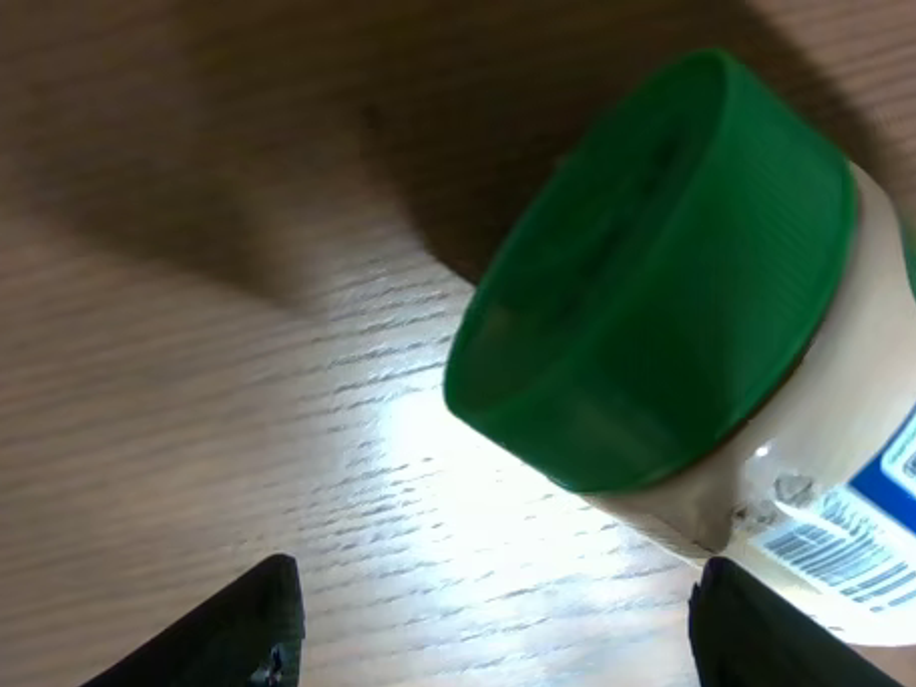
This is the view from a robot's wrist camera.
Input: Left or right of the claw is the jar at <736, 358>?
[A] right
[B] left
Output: [A] right
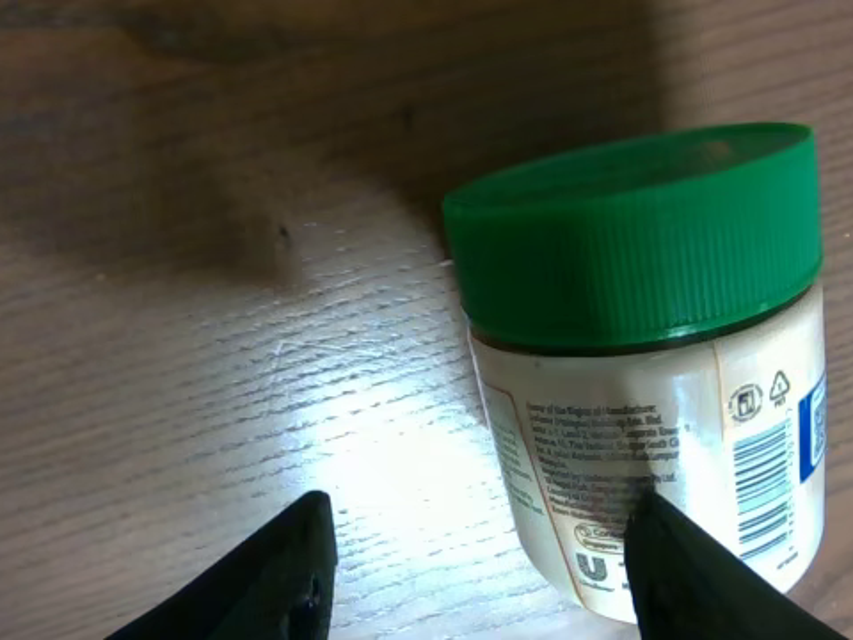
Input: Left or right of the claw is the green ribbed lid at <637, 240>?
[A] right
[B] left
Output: [A] right
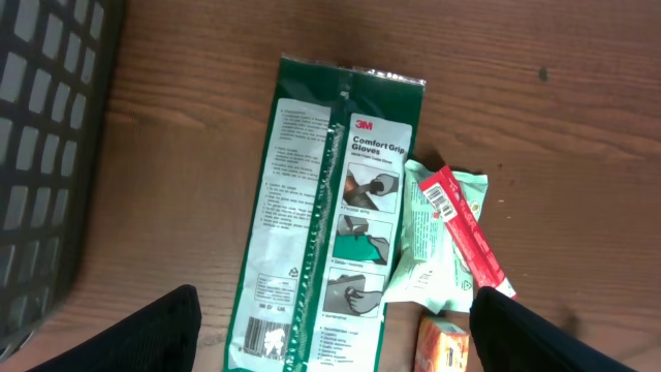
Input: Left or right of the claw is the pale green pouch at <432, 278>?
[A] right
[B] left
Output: [A] right
